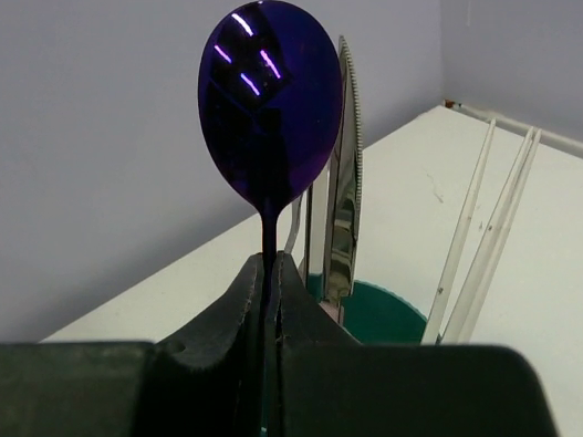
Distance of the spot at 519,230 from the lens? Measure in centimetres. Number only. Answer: 37.5
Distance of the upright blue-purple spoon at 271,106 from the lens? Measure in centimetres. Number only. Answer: 11.1
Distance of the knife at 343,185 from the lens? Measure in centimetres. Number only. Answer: 18.3
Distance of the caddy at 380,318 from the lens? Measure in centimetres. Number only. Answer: 24.8
